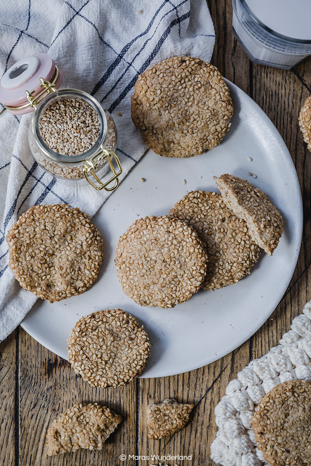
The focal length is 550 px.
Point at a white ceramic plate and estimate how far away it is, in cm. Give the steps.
Pixel: (206, 308)
Opposite edges: (66, 357), (281, 138)
Size in pixels = sqrt((281 - 66)^2 + (357 - 138)^2) = 307 px
True size: about 23.3 cm
Depth = focal length * true size / size in pixels = 550 * 23.3 / 307 = 41.7 cm
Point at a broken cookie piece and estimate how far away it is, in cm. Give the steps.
Pixel: (252, 211)
Opposite edges: (224, 174), (277, 244)
Size in pixels = sqrt((277 - 224)^2 + (244 - 174)^2) = 88 px
True size: about 6.3 cm
Depth = focal length * true size / size in pixels = 550 * 6.3 / 88 = 39.4 cm
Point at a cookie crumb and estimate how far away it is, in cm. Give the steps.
Pixel: (167, 418)
Opposite edges: (148, 428), (193, 404)
Size in pixels = sqrt((193 - 148)^2 + (428 - 404)^2) = 51 px
True size: about 3.9 cm
Depth = focal length * true size / size in pixels = 550 * 3.9 / 51 = 42.1 cm
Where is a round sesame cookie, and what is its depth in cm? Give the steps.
Pixel: (181, 106)
Opposite edges: (157, 63), (205, 149)
Size in pixels = sqrt((205 - 157)^2 + (149 - 63)^2) = 98 px
True size: about 7.3 cm
Depth = focal length * true size / size in pixels = 550 * 7.3 / 98 = 41.0 cm
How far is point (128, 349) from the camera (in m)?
0.407
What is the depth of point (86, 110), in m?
0.380
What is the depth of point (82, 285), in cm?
40.4
